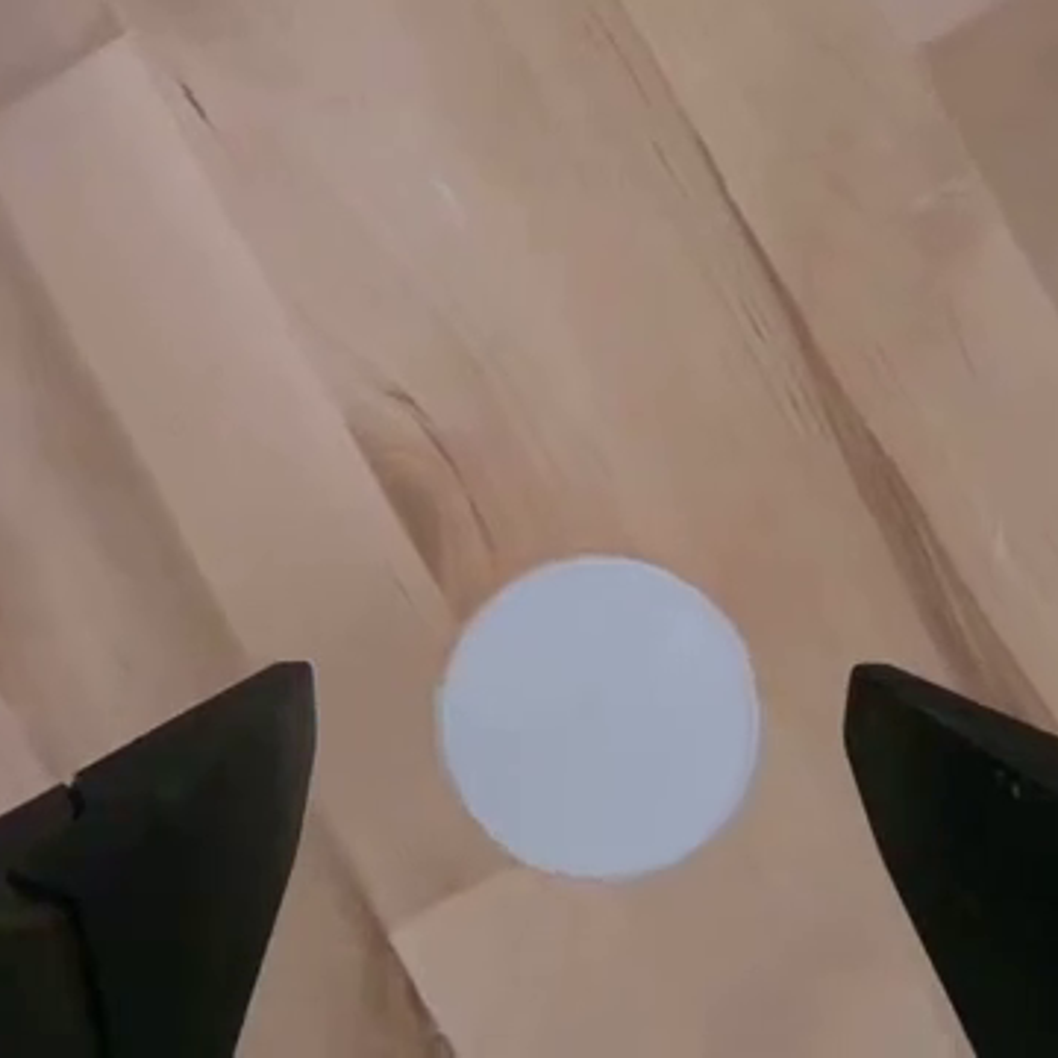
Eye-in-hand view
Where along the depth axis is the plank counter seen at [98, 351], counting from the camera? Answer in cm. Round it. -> 20 cm
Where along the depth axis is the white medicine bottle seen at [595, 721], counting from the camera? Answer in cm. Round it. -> 13 cm
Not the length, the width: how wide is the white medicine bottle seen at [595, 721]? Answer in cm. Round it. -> 4 cm
